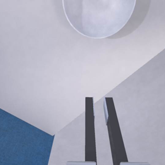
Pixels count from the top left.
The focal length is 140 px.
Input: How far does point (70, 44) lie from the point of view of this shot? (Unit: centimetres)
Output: 46.1 cm, roughly.
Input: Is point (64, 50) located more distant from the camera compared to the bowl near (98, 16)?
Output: yep
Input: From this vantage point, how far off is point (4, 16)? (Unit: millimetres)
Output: Roughly 421 mm from the viewpoint.
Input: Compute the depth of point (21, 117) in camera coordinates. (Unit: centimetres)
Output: Point (21, 117) sits about 66.6 cm away.
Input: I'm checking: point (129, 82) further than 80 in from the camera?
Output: nope
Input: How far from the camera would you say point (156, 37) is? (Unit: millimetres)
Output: It's roughly 437 mm from the lens.
